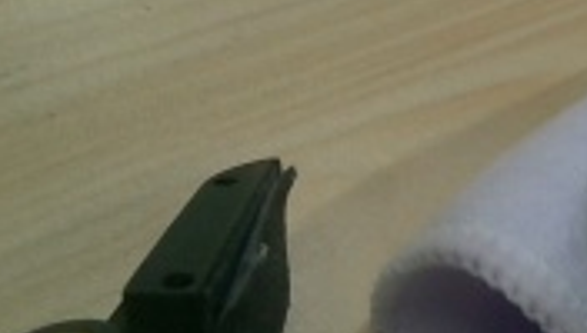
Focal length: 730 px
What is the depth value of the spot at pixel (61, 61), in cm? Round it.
14 centimeters.

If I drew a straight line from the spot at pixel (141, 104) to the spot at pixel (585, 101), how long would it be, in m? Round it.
0.08 meters.

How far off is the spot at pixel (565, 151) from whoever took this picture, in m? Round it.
0.11 meters.

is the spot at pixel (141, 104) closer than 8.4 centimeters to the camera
No.

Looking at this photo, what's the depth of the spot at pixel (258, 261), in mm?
85 millimeters.

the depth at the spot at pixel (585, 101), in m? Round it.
0.14 meters.

